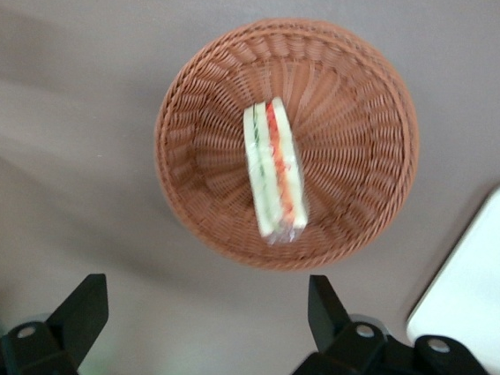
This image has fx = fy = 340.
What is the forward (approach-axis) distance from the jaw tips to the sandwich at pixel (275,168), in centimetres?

approximately 19.7 cm

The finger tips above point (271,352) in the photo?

yes

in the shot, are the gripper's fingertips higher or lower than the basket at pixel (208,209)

lower

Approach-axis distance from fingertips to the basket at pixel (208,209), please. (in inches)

approximately 11.1 in

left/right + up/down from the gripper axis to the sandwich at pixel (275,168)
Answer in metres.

right 0.054 m, up 0.022 m

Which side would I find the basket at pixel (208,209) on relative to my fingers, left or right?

left

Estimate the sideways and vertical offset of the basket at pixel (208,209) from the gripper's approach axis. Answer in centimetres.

left 2.2 cm, down 4.7 cm

